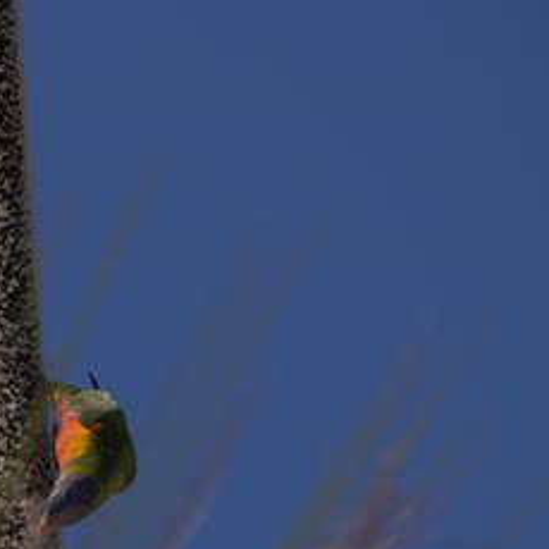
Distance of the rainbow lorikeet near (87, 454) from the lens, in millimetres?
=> Depth: 2224 mm.
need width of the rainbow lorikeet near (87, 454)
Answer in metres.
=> Around 0.073 m across.
